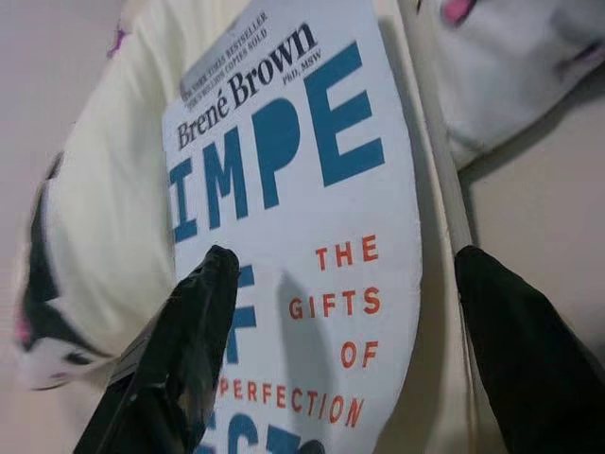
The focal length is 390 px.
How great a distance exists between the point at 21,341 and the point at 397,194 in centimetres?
25.7

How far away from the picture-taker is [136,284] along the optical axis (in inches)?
8.17

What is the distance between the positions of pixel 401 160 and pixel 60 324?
0.736 ft

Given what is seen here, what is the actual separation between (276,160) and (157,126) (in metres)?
0.10

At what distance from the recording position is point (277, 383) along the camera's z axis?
138 millimetres

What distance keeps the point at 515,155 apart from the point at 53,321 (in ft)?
0.83

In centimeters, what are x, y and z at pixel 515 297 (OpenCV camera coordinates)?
(4.4, 1.5, 8.0)

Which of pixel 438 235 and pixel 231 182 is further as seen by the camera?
pixel 231 182

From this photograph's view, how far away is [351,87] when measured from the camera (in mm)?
119

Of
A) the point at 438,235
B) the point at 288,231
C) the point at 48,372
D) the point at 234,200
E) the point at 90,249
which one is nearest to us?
the point at 438,235

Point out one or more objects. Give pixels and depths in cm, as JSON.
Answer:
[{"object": "book cover", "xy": [302, 218], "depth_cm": 13.2}]

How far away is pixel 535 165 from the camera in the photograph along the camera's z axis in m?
0.12

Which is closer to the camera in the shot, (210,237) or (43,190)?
(210,237)

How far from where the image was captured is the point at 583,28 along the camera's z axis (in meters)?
0.10

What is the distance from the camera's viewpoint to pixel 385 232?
0.353 ft

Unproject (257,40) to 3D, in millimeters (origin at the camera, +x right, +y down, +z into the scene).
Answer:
(-19, -73, 151)

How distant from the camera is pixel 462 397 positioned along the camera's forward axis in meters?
0.10

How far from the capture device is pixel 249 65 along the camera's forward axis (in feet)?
0.50
